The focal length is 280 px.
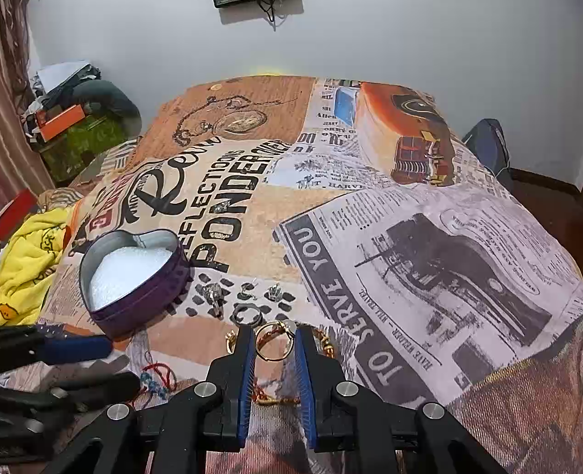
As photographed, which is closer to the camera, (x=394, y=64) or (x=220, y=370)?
(x=220, y=370)

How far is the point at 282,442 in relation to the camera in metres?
0.136

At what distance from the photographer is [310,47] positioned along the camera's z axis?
119.1cm

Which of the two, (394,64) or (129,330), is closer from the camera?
(129,330)

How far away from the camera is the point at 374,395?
2.82 inches

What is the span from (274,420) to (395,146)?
1.641 feet

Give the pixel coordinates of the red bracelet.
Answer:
(156,378)

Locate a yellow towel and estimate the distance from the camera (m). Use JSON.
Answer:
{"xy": [27, 264], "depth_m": 0.384}

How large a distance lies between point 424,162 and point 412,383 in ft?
1.361

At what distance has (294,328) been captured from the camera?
0.198 m

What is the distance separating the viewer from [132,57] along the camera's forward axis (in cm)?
126.9

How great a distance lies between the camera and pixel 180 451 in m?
0.048

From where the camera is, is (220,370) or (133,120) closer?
(220,370)

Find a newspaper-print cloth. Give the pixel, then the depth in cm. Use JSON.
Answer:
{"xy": [417, 246], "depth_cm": 23.8}

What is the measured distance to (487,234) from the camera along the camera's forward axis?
204 mm

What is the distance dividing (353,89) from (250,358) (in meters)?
0.754

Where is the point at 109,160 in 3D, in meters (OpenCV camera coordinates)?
(-0.766, -0.353, 1.001)

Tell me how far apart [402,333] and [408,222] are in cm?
12.2

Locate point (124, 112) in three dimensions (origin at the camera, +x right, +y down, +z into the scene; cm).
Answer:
(-103.7, -82.6, 145.0)

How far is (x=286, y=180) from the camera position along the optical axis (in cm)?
30.9

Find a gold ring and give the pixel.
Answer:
[272, 340]
